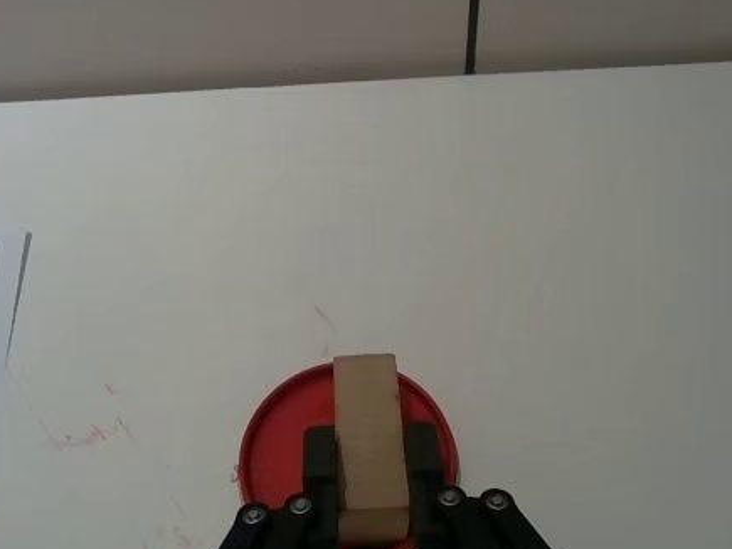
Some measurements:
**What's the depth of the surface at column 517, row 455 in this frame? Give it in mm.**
202 millimetres

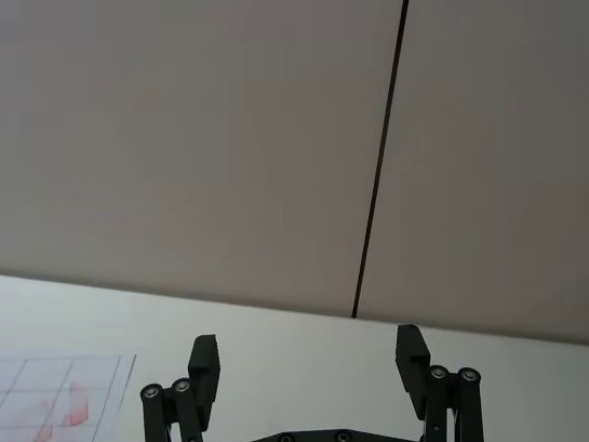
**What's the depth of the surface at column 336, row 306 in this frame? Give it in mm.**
418 millimetres

